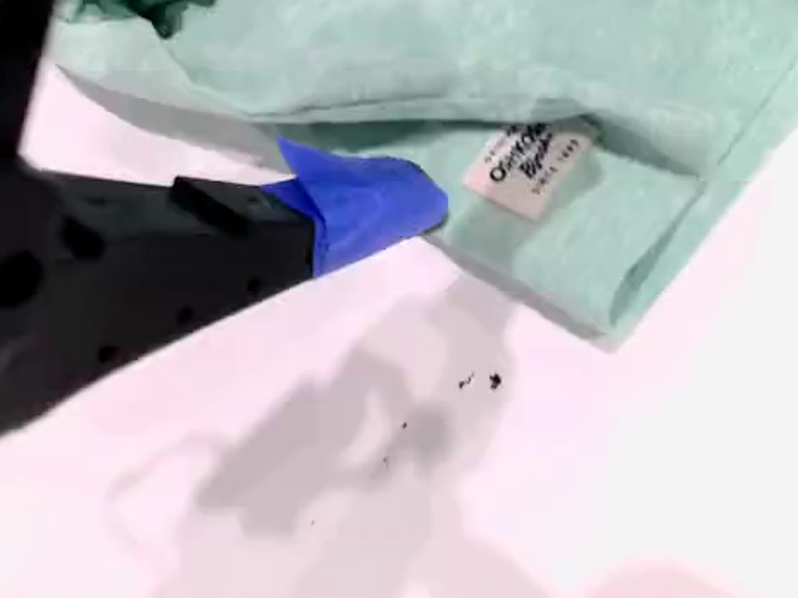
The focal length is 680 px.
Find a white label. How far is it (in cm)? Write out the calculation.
Location: (533, 166)
Edges: (495, 204), (562, 121)
Size in pixels = √((562 - 495)² + (204 - 121)²) = 107 px
Physical size ≈ 1.9 cm
Depth = focal length × physical size / size in pixels = 680 × 1.9 / 107 = 12.1 cm
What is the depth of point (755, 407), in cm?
10.7
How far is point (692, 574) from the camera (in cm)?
10.5
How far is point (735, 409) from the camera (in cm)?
10.8
